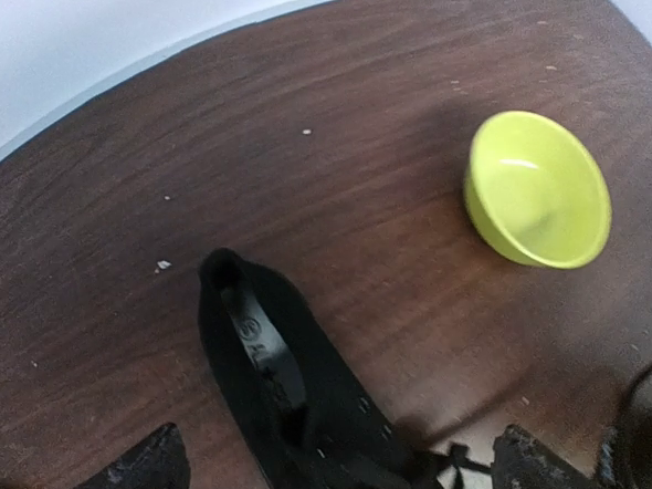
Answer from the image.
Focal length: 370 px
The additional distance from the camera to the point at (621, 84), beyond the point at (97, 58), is 8 cm.
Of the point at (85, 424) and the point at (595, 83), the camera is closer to the point at (85, 424).
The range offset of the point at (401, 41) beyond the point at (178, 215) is 7 cm.
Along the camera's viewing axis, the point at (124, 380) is 21 cm out.
